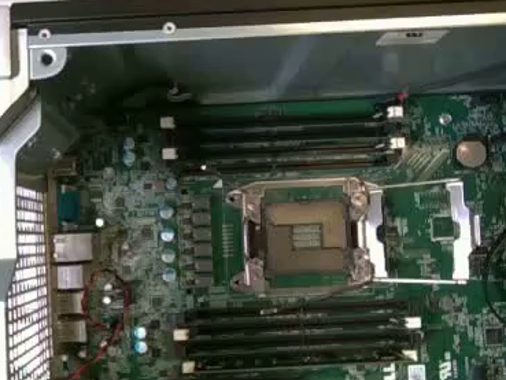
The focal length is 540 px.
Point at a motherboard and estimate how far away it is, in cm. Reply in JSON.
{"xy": [281, 254], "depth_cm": 35.6}
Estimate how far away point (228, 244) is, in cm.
35.8
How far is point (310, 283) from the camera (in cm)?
35.5
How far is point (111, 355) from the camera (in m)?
0.356
